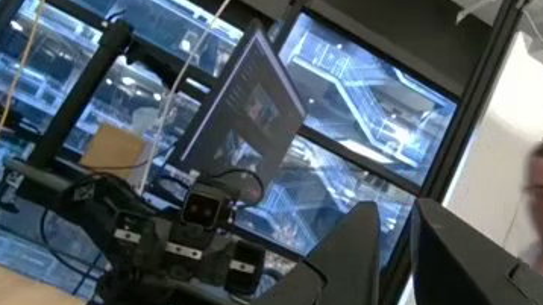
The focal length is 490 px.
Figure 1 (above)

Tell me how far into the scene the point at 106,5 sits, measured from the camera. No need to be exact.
3.0 m
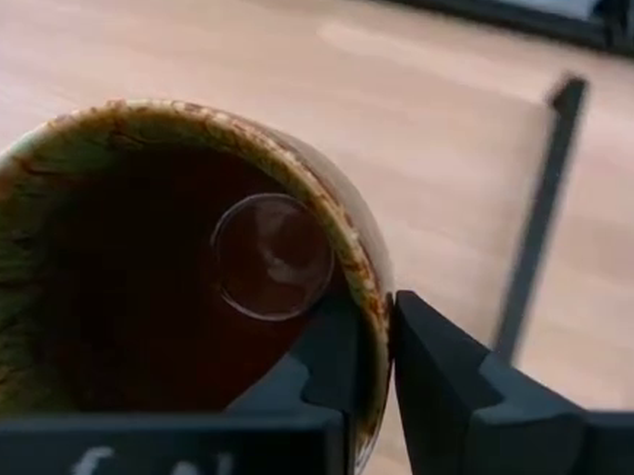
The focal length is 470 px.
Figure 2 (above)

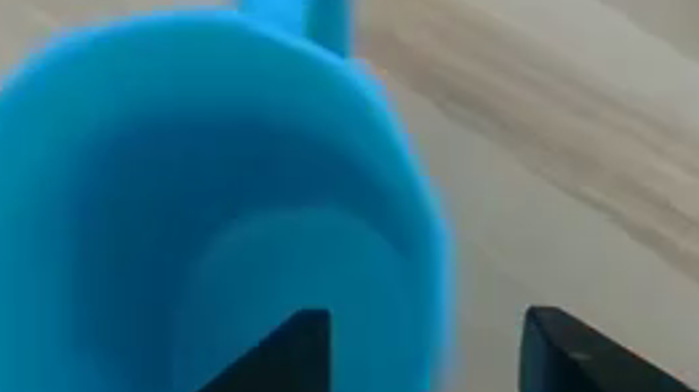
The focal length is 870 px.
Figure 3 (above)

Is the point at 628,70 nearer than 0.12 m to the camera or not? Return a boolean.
False
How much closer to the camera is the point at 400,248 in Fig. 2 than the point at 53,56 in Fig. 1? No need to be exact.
2.7 m
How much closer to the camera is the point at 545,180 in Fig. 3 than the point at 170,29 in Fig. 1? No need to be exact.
2.8 m
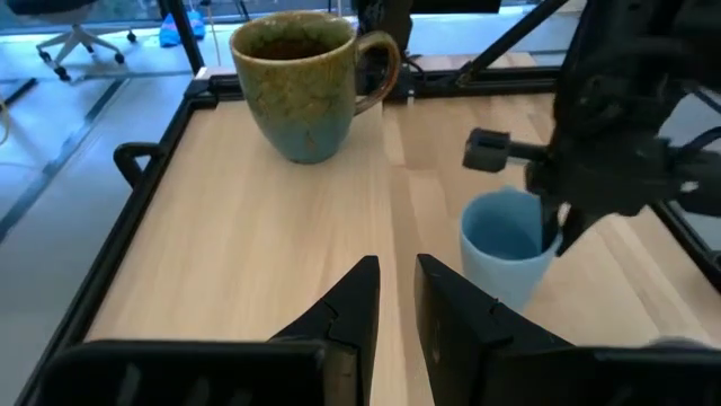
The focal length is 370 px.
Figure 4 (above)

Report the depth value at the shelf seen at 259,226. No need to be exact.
0.3 m
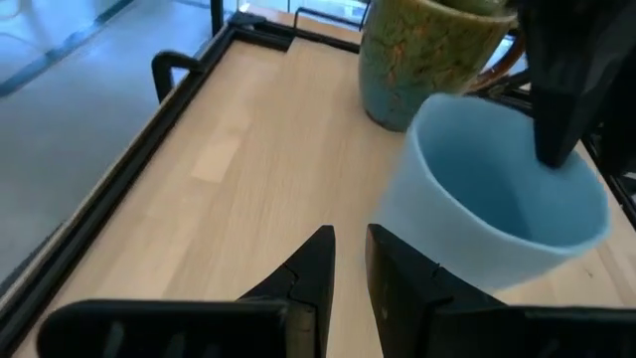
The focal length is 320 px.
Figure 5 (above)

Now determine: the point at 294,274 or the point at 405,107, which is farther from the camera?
The point at 405,107
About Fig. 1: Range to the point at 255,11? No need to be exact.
3.0 m
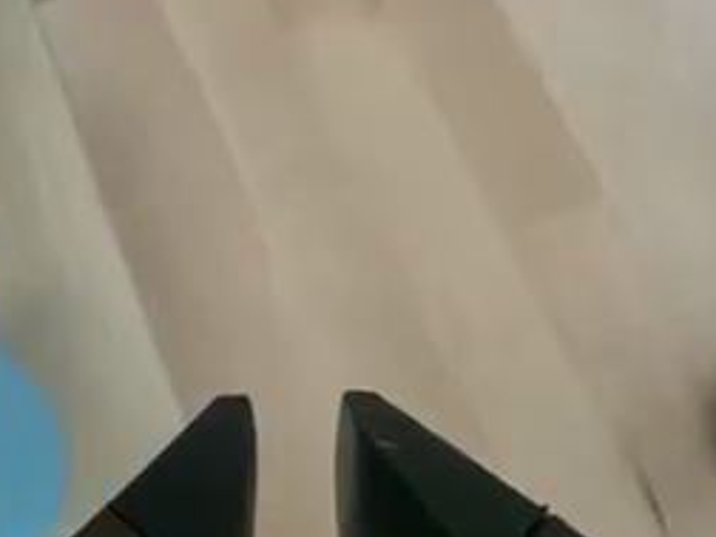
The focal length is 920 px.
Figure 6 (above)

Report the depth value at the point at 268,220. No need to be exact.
0.4 m
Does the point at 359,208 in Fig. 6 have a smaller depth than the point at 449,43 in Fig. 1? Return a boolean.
True
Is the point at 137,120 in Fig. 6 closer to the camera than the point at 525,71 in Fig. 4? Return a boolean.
True
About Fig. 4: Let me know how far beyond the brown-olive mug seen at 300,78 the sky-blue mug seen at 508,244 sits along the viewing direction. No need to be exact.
0.1 m
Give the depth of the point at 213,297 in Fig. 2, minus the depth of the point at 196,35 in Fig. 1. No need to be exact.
-2.8 m
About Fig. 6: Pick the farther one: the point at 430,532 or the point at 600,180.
The point at 600,180
